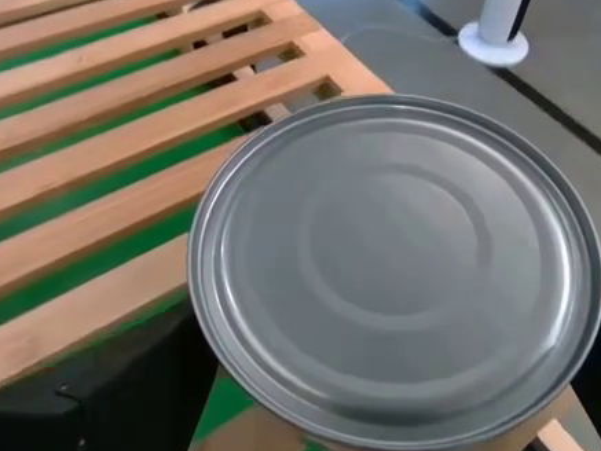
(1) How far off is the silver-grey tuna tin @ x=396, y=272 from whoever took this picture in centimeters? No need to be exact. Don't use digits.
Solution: Nine centimetres
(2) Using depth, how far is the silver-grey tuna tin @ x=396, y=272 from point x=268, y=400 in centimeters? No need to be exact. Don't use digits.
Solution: Three centimetres
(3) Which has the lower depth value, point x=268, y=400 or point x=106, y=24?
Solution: Point x=268, y=400
